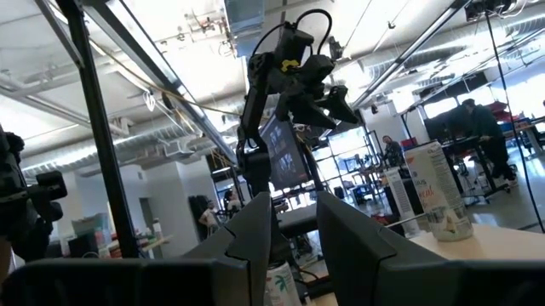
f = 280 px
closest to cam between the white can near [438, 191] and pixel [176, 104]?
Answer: white can near [438, 191]
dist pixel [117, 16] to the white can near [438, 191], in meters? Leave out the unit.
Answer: 2.07
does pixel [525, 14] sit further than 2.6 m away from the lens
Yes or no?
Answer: Yes
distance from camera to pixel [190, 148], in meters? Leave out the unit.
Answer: 5.13
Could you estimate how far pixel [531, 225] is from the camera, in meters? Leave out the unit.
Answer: 2.77
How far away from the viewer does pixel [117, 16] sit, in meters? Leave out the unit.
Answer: 1.77
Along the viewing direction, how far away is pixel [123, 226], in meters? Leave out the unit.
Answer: 0.73
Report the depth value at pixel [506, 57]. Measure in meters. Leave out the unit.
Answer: 4.76
